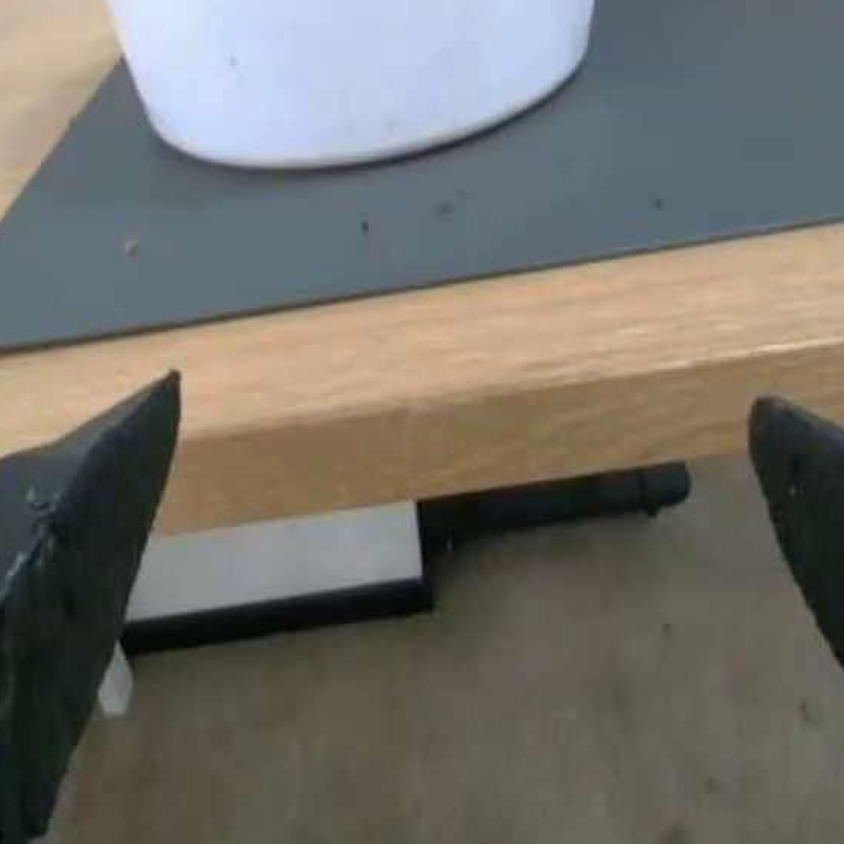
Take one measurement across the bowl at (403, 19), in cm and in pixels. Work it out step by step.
Real size ~ 18.3 cm
Edges: (113, 19), (591, 19)
Size in pixels = 591 - 113 = 478 px
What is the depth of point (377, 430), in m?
0.193
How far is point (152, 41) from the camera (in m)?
0.260
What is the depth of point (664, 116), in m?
0.275
